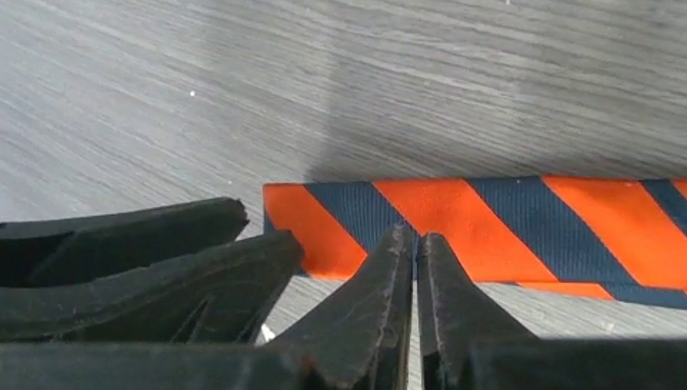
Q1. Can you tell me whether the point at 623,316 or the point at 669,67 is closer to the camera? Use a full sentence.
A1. Of the point at 623,316 and the point at 669,67, the shallower in depth is the point at 669,67.

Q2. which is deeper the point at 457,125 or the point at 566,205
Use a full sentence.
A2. Depth comparison of the point at 457,125 and the point at 566,205: the farther is the point at 457,125.

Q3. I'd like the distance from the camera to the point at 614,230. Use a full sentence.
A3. The z-distance from the camera to the point at 614,230 is 17.8cm.

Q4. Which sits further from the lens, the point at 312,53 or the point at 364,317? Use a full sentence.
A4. Of the point at 364,317 and the point at 312,53, the one with the larger depth is the point at 312,53.

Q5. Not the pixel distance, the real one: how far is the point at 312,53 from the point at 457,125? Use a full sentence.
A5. The direct distance between the point at 312,53 and the point at 457,125 works out to 6.9cm.

